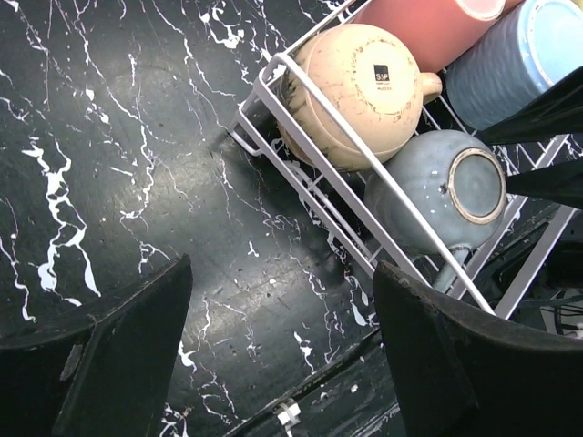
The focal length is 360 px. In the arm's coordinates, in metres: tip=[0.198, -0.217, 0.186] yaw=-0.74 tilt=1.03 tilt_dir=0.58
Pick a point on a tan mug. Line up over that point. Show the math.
Tan mug: pixel (363, 68)
Going straight down, the gripper lands at: (207, 262)
Gap right in the image ≈ 0.066 m
Gap up in the image ≈ 0.119 m
Image right, in the arm's axes = (cos(yaw), sin(yaw)) = (cos(-0.74), sin(-0.74)) = (0.738, -0.674)
Image up, in the arm's axes = (-sin(yaw), cos(yaw)) = (0.674, 0.738)
Move = gap right * image right + gap up * image up = 0.066 * (0.738, -0.674) + 0.119 * (0.674, 0.738) = (0.129, 0.043) m
Goal = tip + move = (0.198, -0.217) + (0.129, 0.043) = (0.327, -0.174) m
Distance to move = sqrt(0.129^2 + 0.043^2) = 0.136 m
Lined up before moving (within 0.02 m)? 0.136 >= 0.02, so no
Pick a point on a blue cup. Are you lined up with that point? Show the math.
Blue cup: pixel (531, 49)
Going straight down, the gripper lands at: (207, 262)
Gap right in the image ≈ 0.224 m
Gap up in the image ≈ 0.168 m
Image right, in the arm's axes = (cos(yaw), sin(yaw)) = (cos(-0.74), sin(-0.74)) = (0.738, -0.674)
Image up, in the arm's axes = (-sin(yaw), cos(yaw)) = (0.674, 0.738)
Move = gap right * image right + gap up * image up = 0.224 * (0.738, -0.674) + 0.168 * (0.674, 0.738) = (0.279, -0.027) m
Goal = tip + move = (0.198, -0.217) + (0.279, -0.027) = (0.477, -0.244) m
Distance to move = sqrt(0.279^2 + (-0.027)^2) = 0.280 m
Lined up (within 0.02 m)? 0.280 >= 0.02, so no
